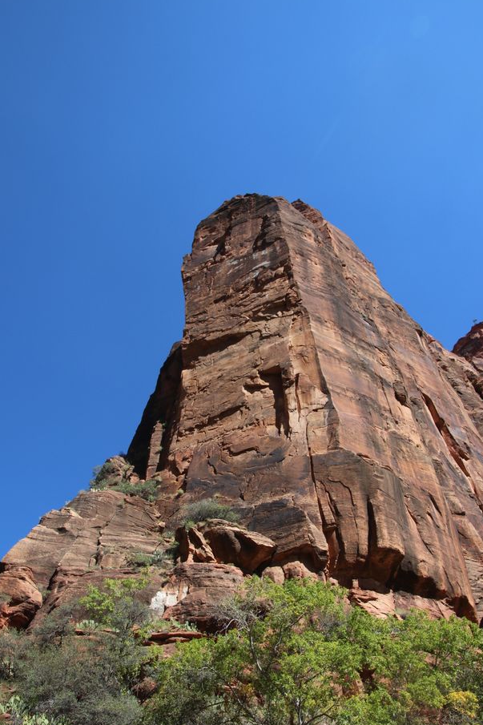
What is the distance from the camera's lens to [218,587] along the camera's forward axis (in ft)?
53.2

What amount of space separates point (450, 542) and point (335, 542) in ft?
18.2

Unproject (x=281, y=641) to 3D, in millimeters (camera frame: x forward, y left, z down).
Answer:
(12344, -792, 5516)

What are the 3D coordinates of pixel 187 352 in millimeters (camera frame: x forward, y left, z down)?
(30432, 2614, -470)

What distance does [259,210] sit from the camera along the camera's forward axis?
35403mm

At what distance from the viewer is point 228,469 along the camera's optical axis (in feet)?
75.7

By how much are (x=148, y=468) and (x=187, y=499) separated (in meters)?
7.62

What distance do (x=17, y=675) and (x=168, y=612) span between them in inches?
147

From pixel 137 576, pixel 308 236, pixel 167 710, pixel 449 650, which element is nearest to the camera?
pixel 167 710

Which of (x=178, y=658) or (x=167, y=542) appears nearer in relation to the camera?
(x=178, y=658)

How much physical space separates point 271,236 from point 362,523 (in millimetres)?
17627

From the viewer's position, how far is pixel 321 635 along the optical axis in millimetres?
12229

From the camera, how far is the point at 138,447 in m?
37.7

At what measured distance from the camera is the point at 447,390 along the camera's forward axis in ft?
123

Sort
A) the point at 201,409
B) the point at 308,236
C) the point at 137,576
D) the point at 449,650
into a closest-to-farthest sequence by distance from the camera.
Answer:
the point at 449,650
the point at 137,576
the point at 201,409
the point at 308,236

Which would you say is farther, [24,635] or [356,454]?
[356,454]

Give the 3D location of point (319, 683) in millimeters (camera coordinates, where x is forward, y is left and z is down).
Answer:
(11729, -1476, 6040)

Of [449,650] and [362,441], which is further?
[362,441]

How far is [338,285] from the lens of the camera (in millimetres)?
31152

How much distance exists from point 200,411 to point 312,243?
11687mm

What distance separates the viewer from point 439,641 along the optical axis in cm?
1421

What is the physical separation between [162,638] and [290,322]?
609 inches

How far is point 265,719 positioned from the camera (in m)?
11.5
